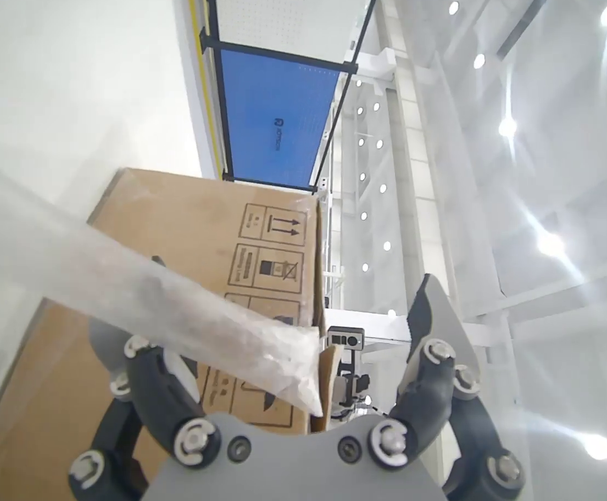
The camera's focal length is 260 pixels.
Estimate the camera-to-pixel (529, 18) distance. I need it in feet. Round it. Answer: About 12 ft.
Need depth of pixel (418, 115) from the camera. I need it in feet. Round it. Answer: Roughly 20 ft from the viewpoint.
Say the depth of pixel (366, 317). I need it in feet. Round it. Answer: 19 ft from the camera.
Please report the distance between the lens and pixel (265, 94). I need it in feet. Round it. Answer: Approximately 7 ft.
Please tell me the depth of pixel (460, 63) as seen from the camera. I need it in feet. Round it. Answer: 17 ft.
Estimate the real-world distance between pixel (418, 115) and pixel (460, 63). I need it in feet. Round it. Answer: Best guess: 4 ft.
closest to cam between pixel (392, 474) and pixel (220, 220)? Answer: pixel (392, 474)
